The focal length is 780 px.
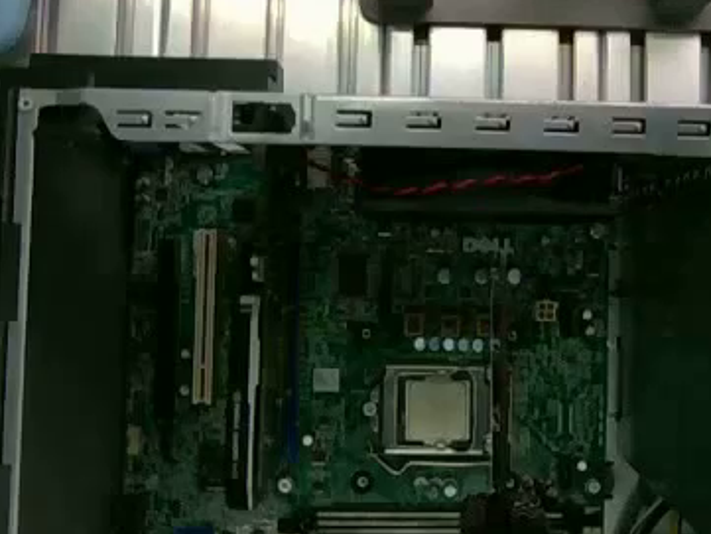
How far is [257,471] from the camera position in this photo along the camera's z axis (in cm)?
40.4

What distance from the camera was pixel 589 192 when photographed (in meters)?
0.393

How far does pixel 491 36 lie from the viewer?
34.5 cm

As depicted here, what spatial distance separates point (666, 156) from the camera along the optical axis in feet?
0.841

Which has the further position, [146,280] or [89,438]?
[146,280]

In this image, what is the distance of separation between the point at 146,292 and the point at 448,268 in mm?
154

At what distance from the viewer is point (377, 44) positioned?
1.136ft

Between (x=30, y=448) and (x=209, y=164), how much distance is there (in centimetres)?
18.3

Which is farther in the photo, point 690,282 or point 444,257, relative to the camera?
point 444,257

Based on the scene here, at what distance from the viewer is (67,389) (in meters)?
0.318

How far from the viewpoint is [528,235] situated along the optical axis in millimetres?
403

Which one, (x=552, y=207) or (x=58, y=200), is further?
(x=552, y=207)

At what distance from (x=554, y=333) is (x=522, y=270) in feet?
0.120

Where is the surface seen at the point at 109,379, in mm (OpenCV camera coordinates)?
(-114, 52, 384)

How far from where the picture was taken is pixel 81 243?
1.078ft

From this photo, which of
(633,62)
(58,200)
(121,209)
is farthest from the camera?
(121,209)

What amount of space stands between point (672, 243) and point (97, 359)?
0.258 meters

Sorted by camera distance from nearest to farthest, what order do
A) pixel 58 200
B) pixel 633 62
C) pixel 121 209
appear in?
pixel 58 200
pixel 633 62
pixel 121 209

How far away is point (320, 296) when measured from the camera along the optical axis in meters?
0.406

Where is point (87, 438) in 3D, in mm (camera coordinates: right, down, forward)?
(-112, 72, 350)

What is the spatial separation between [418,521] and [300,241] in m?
0.155

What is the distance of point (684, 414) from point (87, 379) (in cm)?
24.9

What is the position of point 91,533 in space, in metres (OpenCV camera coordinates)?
(-0.114, 0.116, 0.364)
